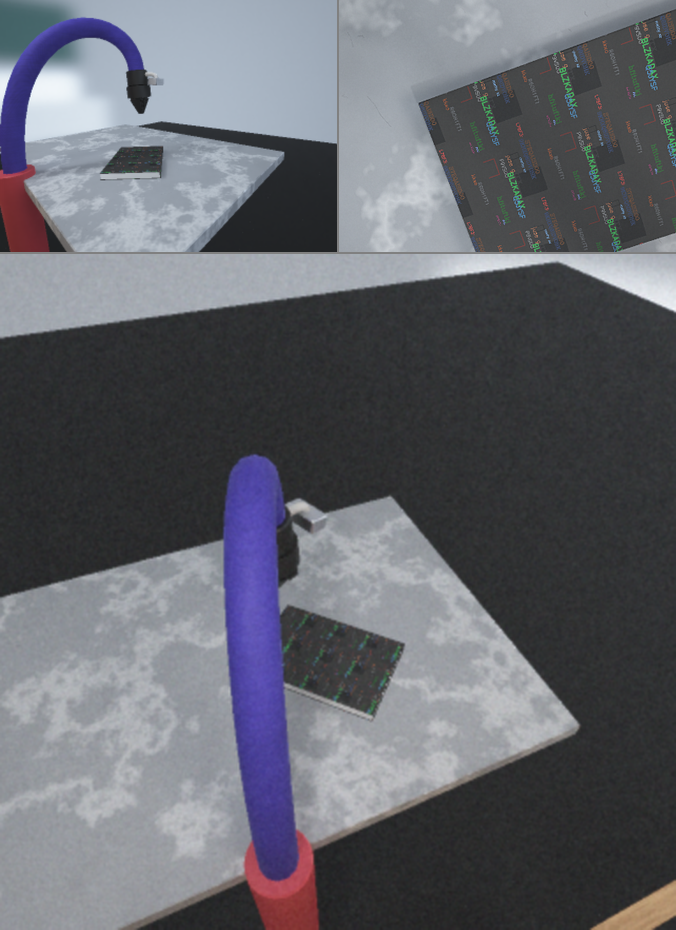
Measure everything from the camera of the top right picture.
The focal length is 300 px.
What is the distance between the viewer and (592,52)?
0.220 m

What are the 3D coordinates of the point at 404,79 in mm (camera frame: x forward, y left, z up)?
(233, 80, 36)

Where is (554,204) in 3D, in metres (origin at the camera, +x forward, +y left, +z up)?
(0.229, -0.035, -0.060)

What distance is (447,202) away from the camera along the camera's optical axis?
0.244 meters

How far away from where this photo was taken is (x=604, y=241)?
0.769 ft

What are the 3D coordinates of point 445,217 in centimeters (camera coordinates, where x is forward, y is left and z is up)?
(24.5, 5.2, -7.6)

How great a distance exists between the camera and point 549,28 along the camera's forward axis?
0.235 metres

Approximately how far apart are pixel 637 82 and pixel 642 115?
0.079 feet

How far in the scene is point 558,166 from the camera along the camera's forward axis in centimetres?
22.7

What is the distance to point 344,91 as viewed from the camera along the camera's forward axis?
0.231m

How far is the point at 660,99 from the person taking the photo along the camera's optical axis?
0.742 feet

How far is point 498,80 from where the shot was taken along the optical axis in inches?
8.60

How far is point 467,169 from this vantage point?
0.732 ft
